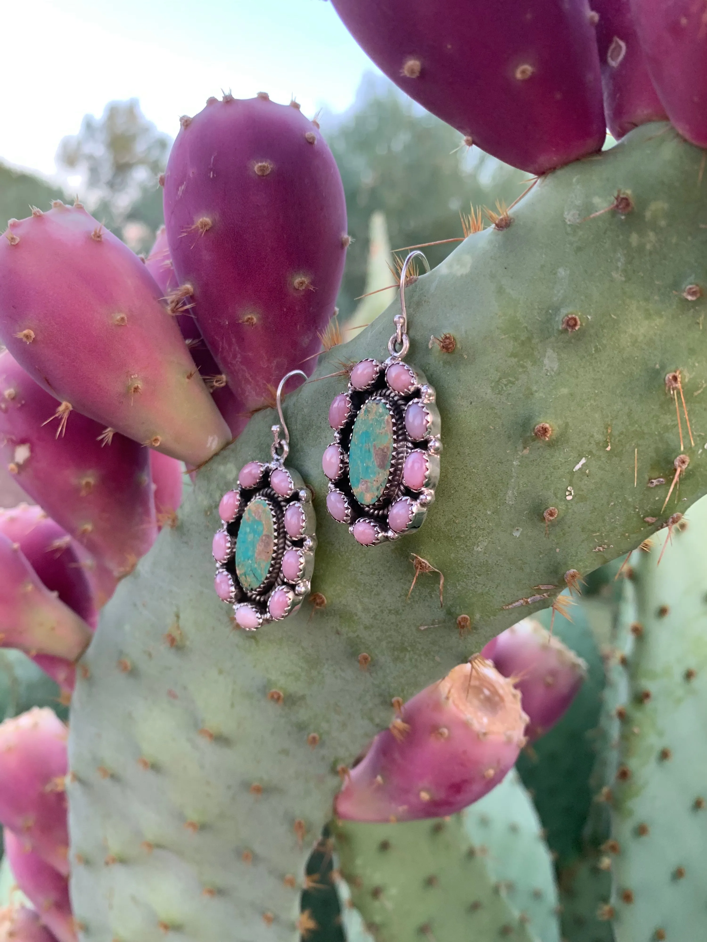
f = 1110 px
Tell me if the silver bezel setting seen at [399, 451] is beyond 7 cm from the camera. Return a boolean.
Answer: True
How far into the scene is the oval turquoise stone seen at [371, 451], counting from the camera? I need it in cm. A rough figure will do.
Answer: 19 cm, roughly.
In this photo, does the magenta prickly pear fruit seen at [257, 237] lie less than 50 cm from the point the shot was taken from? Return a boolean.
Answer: True
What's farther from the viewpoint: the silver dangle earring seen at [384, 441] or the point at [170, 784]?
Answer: My answer is the point at [170, 784].
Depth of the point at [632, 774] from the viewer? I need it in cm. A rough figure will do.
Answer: Estimated at 26 cm.
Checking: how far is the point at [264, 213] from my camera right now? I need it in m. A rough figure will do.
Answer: Roughly 0.20 m.
